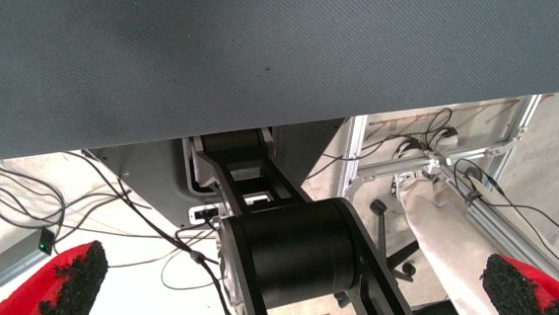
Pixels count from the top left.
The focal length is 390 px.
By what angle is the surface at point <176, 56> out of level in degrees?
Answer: 0
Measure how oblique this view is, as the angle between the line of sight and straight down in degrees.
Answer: 39
